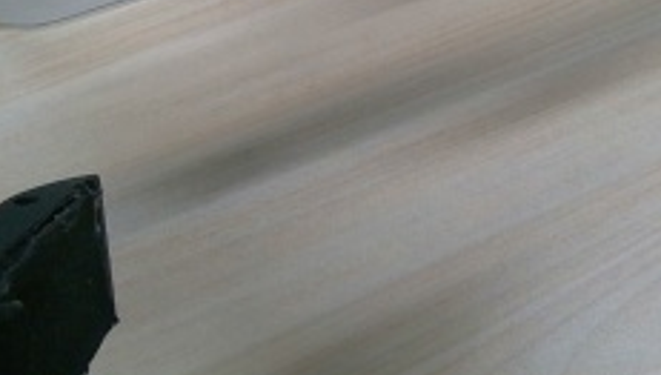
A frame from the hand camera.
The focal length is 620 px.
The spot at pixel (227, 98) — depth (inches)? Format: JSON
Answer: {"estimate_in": 6.5}
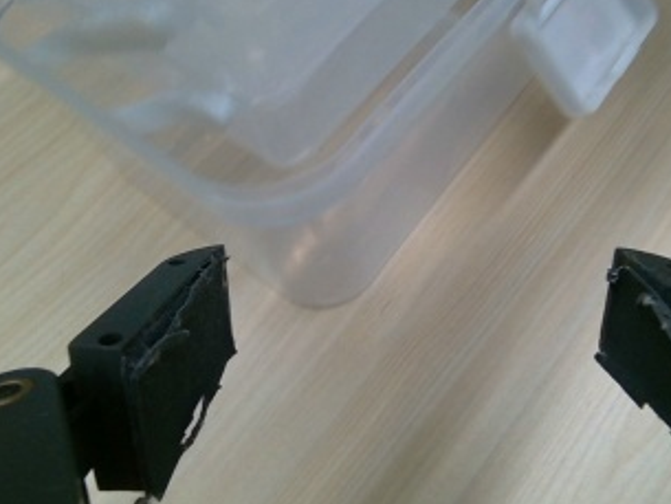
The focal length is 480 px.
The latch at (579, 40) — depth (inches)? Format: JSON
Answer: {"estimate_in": 7.1}
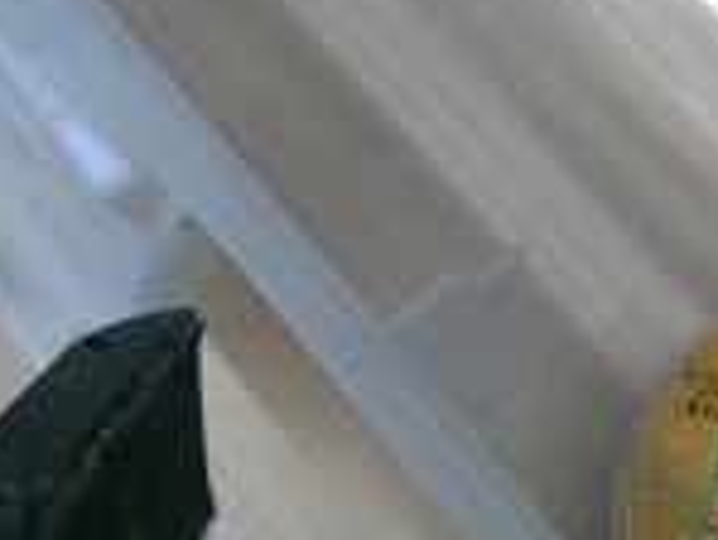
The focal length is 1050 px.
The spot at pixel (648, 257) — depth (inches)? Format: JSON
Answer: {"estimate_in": 7.7}
